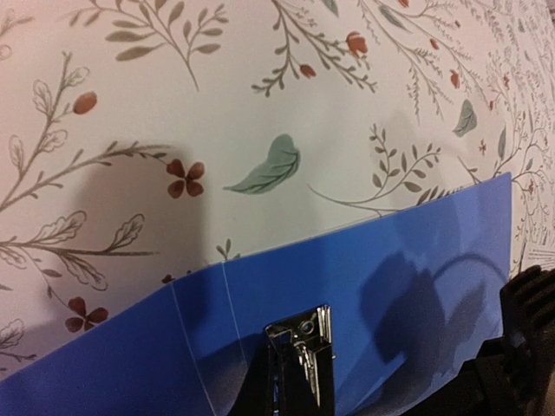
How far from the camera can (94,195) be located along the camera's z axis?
7.4cm

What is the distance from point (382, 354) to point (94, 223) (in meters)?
0.138

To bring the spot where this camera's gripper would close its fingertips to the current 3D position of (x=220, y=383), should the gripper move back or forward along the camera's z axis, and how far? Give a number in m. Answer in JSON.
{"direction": "back", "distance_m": 0.025}

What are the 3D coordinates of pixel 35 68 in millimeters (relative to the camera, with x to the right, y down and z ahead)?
(-72, -40, 62)

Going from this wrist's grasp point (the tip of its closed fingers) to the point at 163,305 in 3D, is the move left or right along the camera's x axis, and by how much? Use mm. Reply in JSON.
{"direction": "left", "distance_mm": 35}

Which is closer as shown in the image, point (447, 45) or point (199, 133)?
point (199, 133)

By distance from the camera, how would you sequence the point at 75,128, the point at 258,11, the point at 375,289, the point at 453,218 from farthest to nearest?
the point at 453,218
the point at 375,289
the point at 258,11
the point at 75,128

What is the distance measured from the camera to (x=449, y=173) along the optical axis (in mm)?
140

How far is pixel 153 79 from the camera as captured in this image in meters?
0.079

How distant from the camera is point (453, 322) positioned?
15.9 centimetres

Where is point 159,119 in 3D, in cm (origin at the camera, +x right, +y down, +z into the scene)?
(-3.4, -2.5, 8.1)

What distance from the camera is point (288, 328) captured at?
0.102 m

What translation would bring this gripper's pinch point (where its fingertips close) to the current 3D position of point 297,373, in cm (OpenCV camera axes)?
(0.6, -0.2, -1.5)

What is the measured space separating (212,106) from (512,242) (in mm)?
253

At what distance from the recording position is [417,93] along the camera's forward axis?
126 millimetres

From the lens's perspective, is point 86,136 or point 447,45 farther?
point 447,45

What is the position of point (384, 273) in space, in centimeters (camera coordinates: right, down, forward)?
(4.9, 3.1, 12.3)

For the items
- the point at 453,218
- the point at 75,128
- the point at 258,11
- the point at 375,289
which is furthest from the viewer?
the point at 453,218

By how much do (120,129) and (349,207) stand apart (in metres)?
0.085

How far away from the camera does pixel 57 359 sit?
2.71 inches

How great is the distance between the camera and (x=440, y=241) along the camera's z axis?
141 millimetres

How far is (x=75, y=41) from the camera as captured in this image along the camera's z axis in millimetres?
67

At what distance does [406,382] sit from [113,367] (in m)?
0.156

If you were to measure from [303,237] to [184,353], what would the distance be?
0.058 metres

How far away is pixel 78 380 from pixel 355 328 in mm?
112

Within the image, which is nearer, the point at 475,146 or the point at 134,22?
the point at 134,22

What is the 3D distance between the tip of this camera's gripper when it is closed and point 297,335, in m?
0.013
